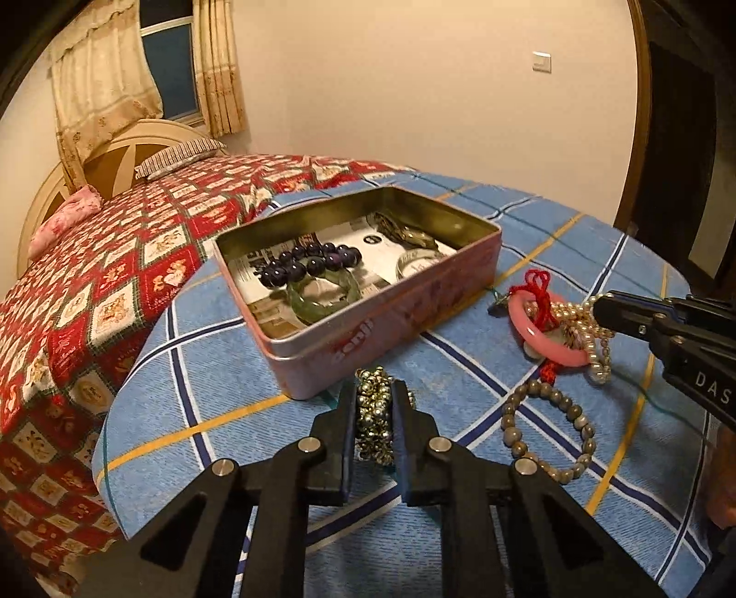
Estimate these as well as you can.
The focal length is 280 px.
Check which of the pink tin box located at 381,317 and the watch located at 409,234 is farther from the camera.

Probably the watch.

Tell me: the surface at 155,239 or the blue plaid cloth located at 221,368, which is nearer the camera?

The blue plaid cloth located at 221,368 sits closer.

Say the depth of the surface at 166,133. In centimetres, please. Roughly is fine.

That's 128 cm.

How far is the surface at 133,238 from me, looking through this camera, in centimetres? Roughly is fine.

Roughly 39 cm.

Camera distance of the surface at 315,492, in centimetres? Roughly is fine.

Estimated at 6 cm.

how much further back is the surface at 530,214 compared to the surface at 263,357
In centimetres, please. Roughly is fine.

15 cm, approximately.

